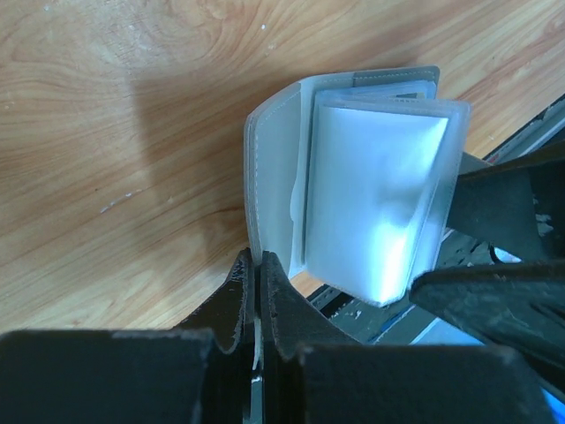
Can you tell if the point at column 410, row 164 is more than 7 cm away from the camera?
Yes.

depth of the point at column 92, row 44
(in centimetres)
Around 11.3 cm.

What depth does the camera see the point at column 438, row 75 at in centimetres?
Around 21.7 cm.

